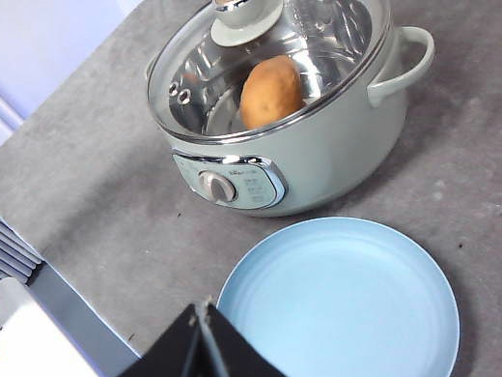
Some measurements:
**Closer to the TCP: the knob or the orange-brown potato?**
The answer is the knob.

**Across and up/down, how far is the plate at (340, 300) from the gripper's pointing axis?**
The in-plane displacement from the gripper axis to the plate at (340, 300) amounts to 0.126 m right and 0.127 m down.

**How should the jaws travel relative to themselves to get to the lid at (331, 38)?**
The move is 0.136 m right, 0.094 m up and 0.377 m forward.

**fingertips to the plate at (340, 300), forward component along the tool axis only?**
Roughly 0.226 m.

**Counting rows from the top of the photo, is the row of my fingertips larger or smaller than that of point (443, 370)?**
The row number is smaller for the fingertips.

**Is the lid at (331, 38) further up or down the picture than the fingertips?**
The lid at (331, 38) is further up in the picture.

